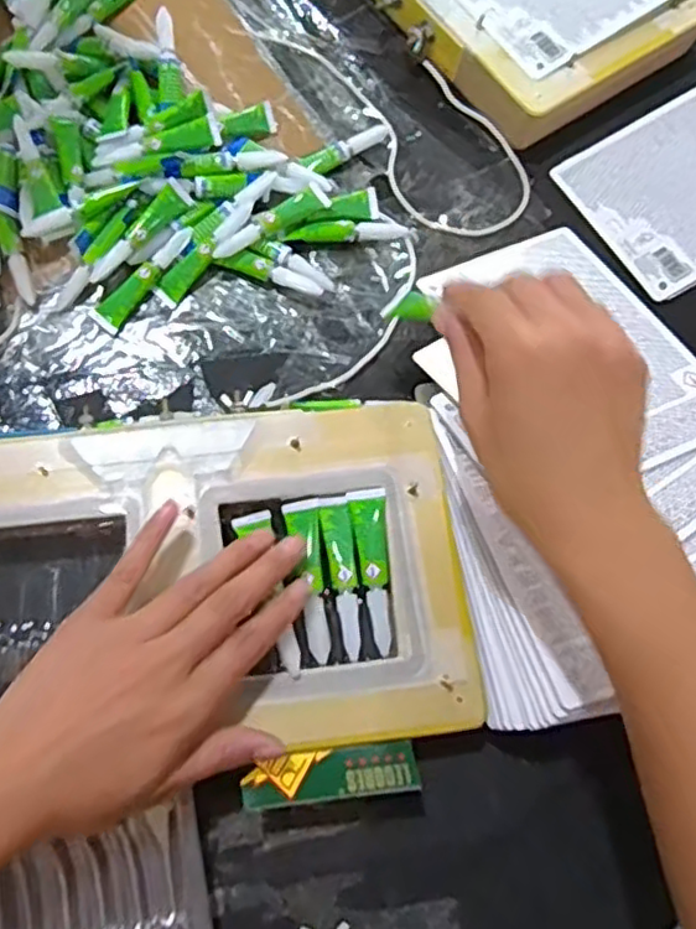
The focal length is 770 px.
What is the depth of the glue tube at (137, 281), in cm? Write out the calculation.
Edge pixels: (100, 324), (193, 231)
Real size ≈ 8.3 cm
Apparent size = sqrt((193 - 100)^2 + (324 - 231)^2) = 132 px
Depth = focal length * real size / apparent size = 770 * 8.3 / 132 = 48.4 cm
